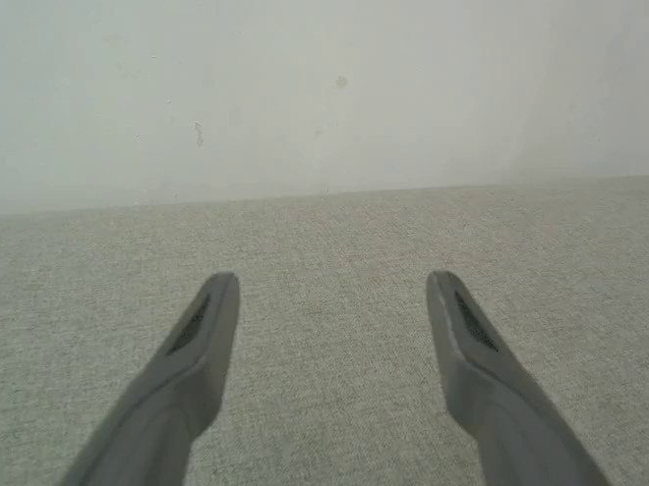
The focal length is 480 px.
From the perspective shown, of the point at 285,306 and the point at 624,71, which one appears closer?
the point at 285,306

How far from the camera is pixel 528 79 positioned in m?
0.487

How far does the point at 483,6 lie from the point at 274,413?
41.0cm

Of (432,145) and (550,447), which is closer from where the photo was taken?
(550,447)

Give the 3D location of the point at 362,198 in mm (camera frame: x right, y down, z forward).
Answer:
(27, -31, 337)

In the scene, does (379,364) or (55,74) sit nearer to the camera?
(379,364)

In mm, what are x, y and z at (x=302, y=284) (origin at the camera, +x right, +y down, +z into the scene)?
(-10, 20, 237)

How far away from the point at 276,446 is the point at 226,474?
1.7 cm

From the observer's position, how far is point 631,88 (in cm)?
53.1

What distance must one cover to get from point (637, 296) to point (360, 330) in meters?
0.153

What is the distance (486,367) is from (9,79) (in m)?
0.416

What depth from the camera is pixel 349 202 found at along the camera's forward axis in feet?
1.083

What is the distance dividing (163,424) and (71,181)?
409 millimetres

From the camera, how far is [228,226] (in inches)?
11.53

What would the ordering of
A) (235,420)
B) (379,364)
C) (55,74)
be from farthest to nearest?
(55,74) → (379,364) → (235,420)

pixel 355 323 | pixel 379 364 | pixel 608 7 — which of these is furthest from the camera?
pixel 608 7

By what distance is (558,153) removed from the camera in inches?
21.95

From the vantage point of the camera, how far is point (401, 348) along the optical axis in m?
0.201

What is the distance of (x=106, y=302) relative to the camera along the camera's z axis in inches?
8.62

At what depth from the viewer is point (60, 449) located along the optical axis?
156 mm

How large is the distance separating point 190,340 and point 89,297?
0.155 meters

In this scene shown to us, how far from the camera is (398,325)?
0.214m

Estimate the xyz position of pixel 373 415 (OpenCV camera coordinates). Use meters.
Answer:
(0.017, 0.060, 0.172)
